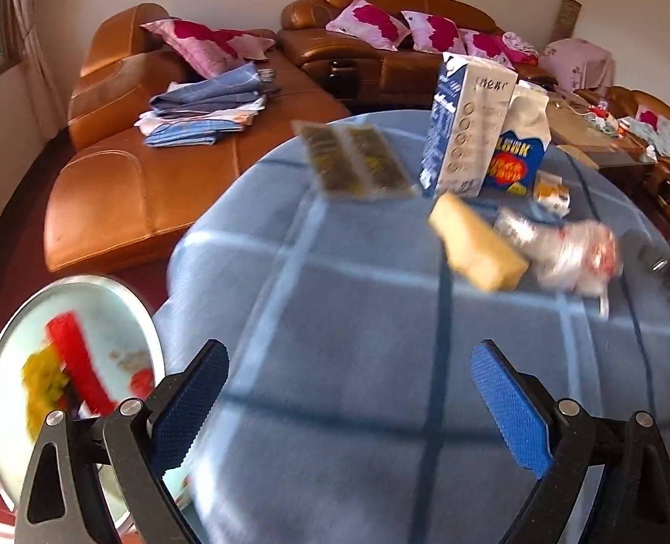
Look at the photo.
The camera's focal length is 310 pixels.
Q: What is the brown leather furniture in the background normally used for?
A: It is used for sitting or lounging on.
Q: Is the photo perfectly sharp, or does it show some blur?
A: It shows some blur, including on the items lying on the table.
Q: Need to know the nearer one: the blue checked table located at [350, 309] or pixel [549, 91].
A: the blue checked table located at [350, 309]
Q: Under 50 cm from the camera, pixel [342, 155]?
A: yep
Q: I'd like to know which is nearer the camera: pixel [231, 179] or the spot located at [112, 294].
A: the spot located at [112, 294]
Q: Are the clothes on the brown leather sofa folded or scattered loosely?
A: Folded in a stack
